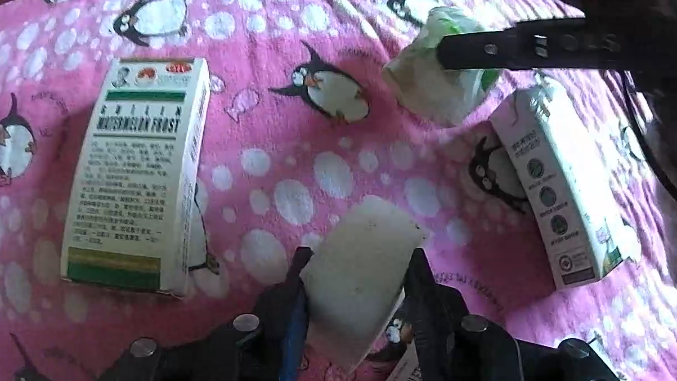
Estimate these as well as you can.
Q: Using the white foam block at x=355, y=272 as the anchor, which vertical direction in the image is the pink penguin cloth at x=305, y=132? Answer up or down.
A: Up.
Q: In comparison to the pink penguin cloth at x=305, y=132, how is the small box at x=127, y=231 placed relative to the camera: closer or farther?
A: Closer.
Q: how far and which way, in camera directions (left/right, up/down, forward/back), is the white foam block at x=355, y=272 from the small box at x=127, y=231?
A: 84 mm to the right, 10 mm down, 0 mm back.
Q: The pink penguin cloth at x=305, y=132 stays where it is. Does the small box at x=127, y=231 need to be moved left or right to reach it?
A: Right.
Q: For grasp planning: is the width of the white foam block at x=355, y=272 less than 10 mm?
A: No.
